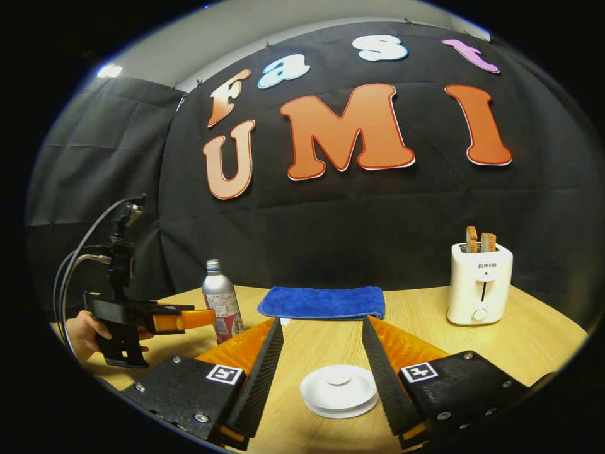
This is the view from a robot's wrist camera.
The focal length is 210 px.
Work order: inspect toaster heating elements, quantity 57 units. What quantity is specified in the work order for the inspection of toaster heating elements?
57 units

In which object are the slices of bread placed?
In the white toaster

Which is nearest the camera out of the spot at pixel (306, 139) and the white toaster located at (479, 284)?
The white toaster located at (479, 284)

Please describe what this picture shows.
A gripper's two jaws extend over a wooden table holding a metallic bottle, a folded blue cloth, a round white dish-like object and a white toaster, while a hand holds another gripper device at the left and colourful letters hang on a black curtain behind.

